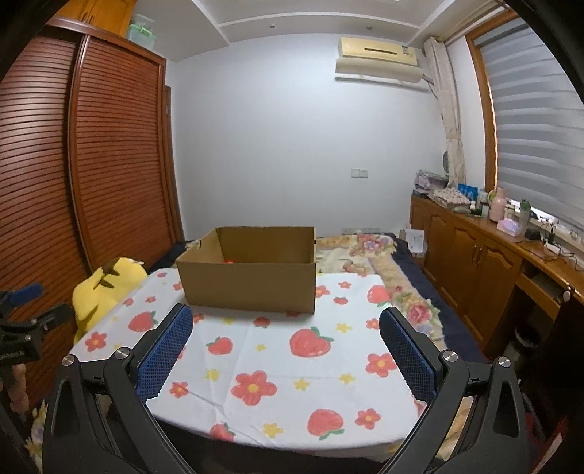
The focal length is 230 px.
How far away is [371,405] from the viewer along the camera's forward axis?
0.24m

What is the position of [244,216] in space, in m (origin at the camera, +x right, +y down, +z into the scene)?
(-0.448, -0.263, 2.358)

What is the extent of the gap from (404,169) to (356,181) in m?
0.55

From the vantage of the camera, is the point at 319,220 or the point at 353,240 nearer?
the point at 353,240

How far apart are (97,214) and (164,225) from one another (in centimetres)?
56.2

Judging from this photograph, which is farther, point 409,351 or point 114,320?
point 114,320

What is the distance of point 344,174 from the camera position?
6.903 feet

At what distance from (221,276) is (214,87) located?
228.8cm

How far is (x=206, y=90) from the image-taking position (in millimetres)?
1885

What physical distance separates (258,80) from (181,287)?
2148 millimetres

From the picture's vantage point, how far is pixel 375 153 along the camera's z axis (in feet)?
6.53

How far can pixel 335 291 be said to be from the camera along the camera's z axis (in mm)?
540

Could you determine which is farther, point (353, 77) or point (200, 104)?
point (200, 104)

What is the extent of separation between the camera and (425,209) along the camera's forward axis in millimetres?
1796

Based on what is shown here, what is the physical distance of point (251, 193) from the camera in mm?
2262

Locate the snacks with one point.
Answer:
(229,260)

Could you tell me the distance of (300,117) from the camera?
1940mm

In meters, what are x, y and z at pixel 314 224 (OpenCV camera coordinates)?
(0.298, -0.170, 2.324)
